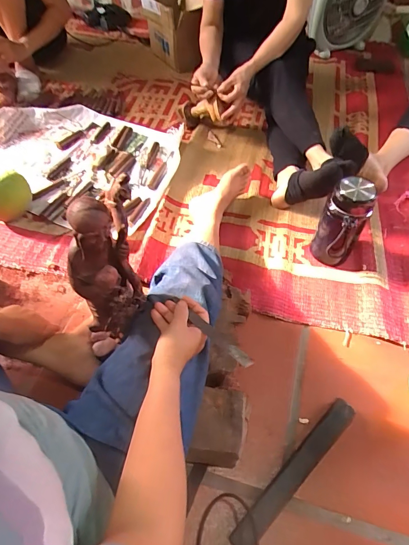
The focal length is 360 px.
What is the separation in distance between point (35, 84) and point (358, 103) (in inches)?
47.18

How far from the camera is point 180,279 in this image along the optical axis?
24.48 inches

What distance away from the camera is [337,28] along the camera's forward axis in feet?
4.840

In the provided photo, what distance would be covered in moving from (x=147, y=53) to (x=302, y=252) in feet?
3.916

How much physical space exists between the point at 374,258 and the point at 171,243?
50.5cm

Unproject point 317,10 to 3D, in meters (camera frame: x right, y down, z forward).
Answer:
(0.433, -1.003, 1.371)

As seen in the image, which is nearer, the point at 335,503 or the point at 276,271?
the point at 335,503

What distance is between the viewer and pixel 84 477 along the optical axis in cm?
38.5

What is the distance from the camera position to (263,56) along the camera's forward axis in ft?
3.592

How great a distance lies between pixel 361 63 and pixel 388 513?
5.467 feet

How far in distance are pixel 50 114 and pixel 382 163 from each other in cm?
105.8

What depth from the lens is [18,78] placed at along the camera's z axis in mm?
1321

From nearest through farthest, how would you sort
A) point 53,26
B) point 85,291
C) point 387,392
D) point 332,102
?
1. point 85,291
2. point 387,392
3. point 53,26
4. point 332,102

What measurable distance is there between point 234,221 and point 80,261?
58.0 centimetres

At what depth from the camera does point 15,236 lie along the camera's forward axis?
91.8 cm

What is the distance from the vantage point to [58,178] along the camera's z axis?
105.0 centimetres

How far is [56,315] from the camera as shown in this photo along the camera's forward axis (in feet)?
2.619

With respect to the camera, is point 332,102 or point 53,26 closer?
point 53,26

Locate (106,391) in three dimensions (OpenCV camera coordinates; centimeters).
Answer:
(-14.0, 17.0, 51.5)

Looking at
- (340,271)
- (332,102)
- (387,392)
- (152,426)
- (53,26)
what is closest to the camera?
(152,426)

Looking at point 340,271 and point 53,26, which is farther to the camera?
point 53,26

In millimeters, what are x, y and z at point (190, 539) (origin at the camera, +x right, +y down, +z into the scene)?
(-22, 418, 561)

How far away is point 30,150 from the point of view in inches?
44.31
